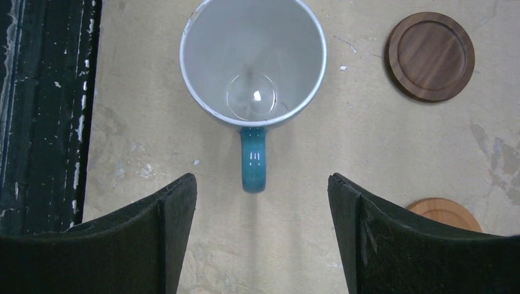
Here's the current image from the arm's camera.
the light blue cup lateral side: left
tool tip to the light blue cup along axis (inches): 4
